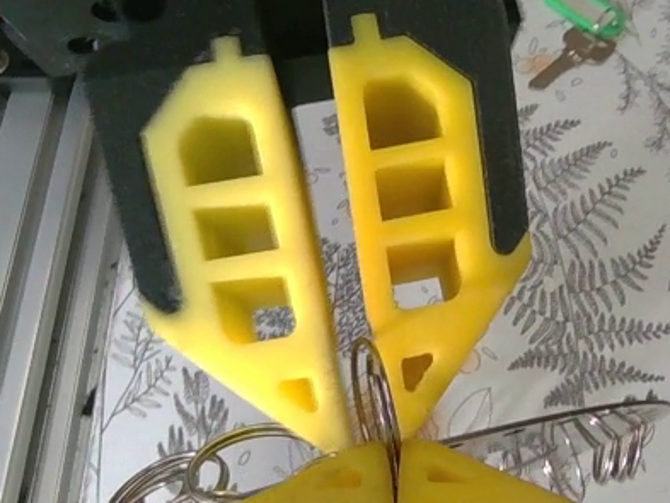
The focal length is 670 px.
Tell me the distance from the viewpoint to the green key near (577,16).
0.332 metres
is the point at (612,256) closer than 0.4 metres to the camera
yep
Looking at this photo, would you say the point at (55,40) is nearer to the camera than the point at (34,225)?
yep
I'd like to know which is nearer the camera: the point at (606,28) or the point at (145,326).
the point at (145,326)
In three-dimensional space, how far apart are the green key near (577,16) and the point at (394,208)?
0.279 metres
Depth of the point at (394,208) from the viewer?
0.106 metres
Tell me the distance between the point at (55,40) and the point at (466,16).
0.071 metres
